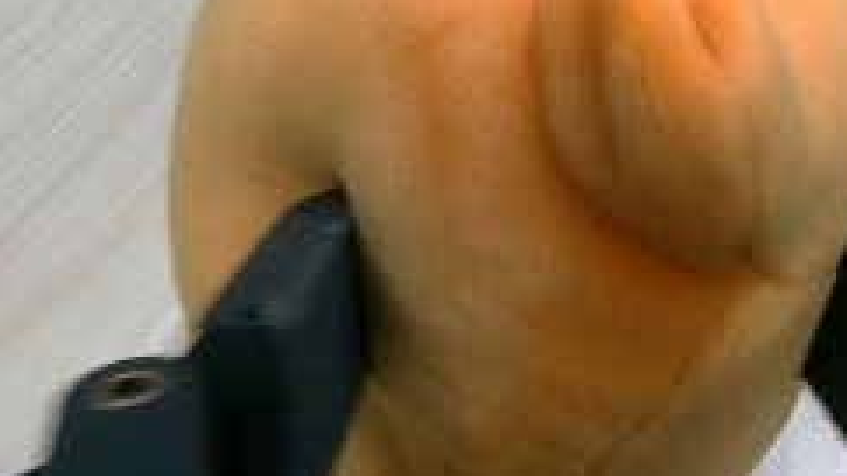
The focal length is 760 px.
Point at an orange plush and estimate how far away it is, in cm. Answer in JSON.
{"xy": [544, 29], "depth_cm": 7.2}
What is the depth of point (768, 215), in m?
0.073
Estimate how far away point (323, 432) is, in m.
0.075
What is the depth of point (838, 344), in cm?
8.9
